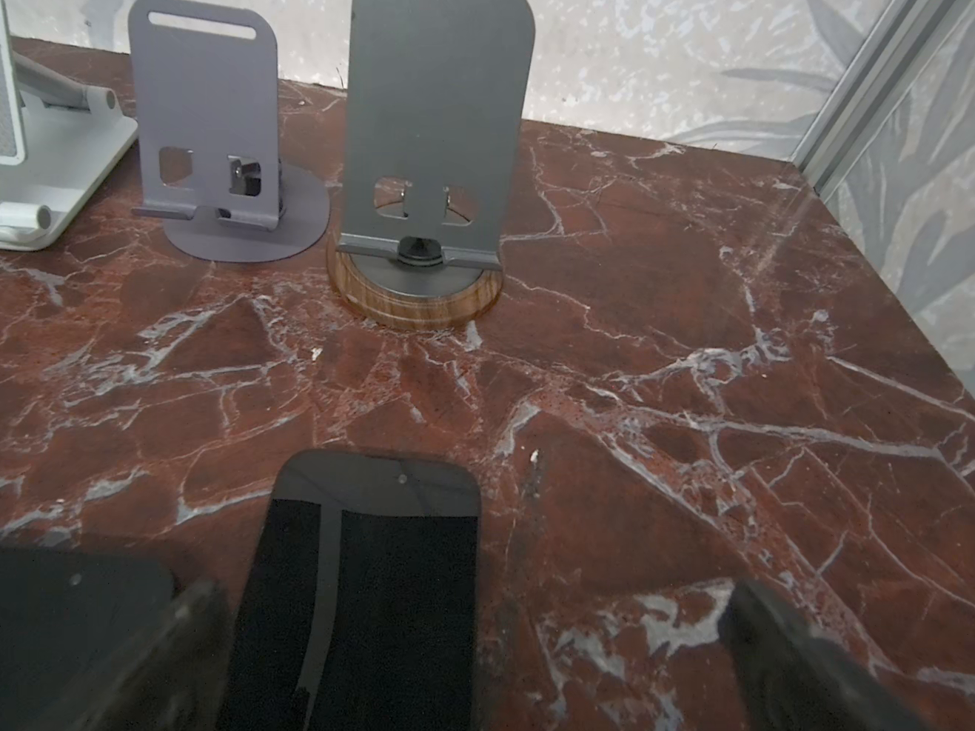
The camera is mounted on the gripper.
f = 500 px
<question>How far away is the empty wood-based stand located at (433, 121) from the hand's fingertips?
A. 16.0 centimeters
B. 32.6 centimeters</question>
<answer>A. 16.0 centimeters</answer>
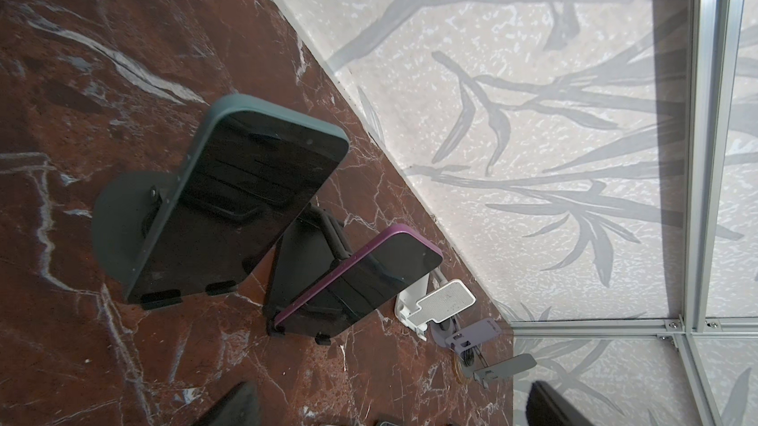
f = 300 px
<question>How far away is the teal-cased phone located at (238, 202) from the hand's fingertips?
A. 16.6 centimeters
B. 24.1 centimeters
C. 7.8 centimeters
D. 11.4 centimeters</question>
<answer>D. 11.4 centimeters</answer>
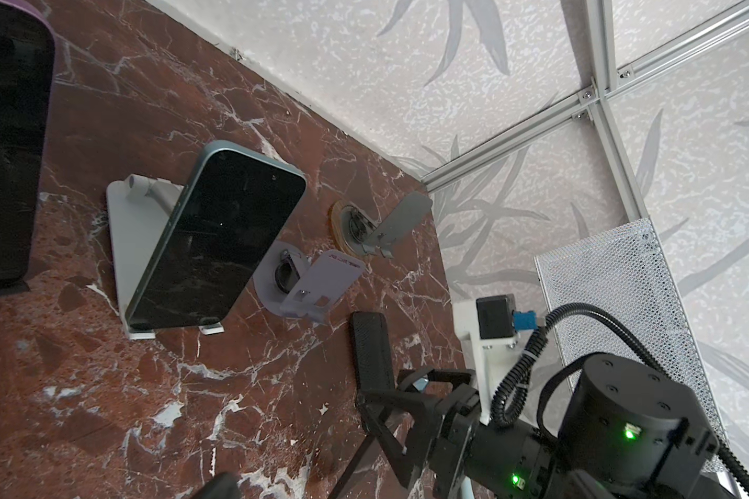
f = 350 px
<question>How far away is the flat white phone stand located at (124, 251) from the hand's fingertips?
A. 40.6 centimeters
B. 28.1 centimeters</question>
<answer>B. 28.1 centimeters</answer>
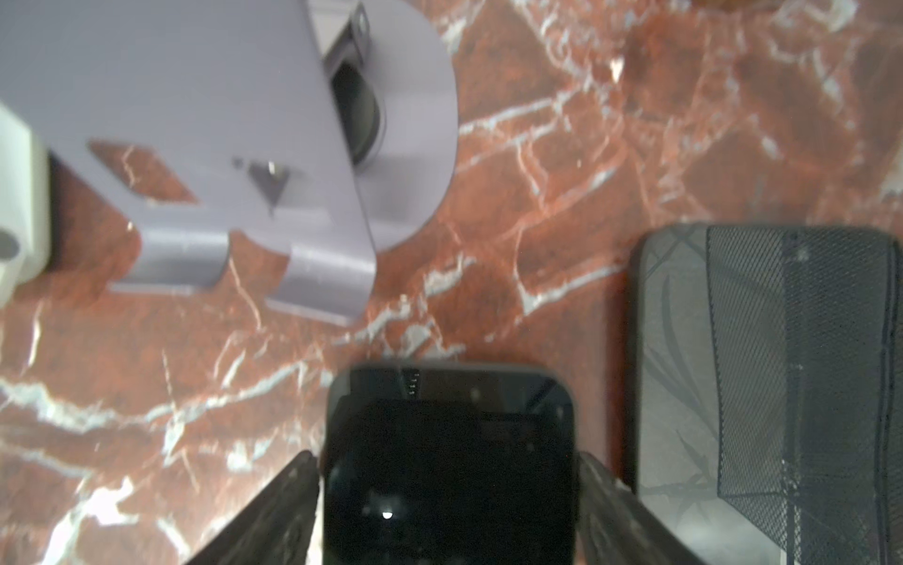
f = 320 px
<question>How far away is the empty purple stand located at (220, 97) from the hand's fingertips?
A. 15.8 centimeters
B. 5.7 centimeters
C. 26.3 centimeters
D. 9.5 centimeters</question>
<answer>D. 9.5 centimeters</answer>
